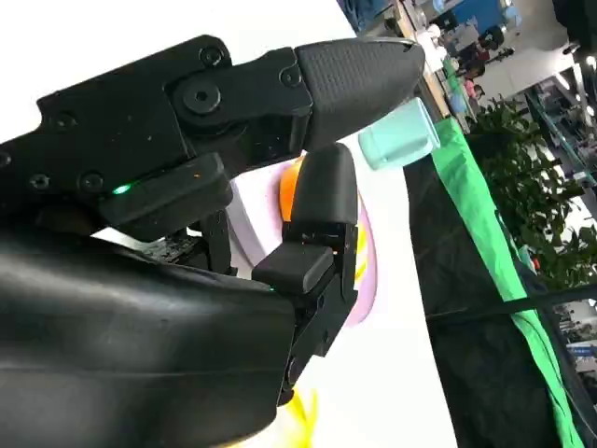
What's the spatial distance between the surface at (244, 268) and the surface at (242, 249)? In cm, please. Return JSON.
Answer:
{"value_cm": 1.3}
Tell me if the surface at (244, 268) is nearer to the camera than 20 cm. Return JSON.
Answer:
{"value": false}
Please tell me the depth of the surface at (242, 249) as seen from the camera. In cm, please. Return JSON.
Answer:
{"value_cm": 25.9}
